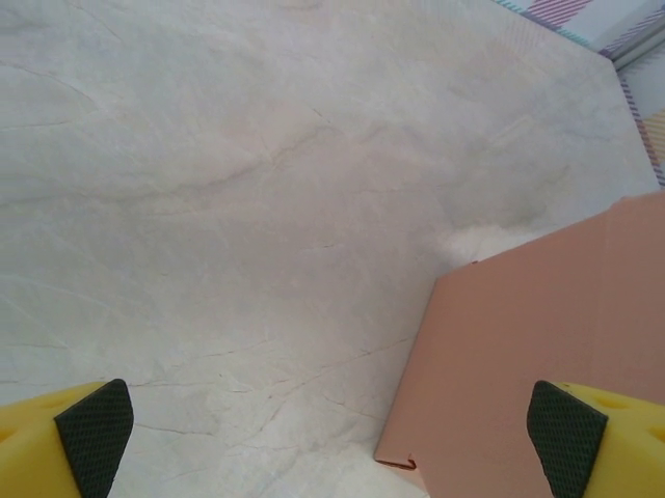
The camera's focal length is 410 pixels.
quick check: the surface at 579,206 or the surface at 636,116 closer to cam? The surface at 579,206.
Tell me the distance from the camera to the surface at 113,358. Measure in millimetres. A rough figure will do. Around 211 mm.
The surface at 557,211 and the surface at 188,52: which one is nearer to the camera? The surface at 188,52.
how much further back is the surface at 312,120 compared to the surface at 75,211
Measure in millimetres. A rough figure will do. Around 103 mm.
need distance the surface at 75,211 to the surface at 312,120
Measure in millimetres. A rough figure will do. Around 184 mm.
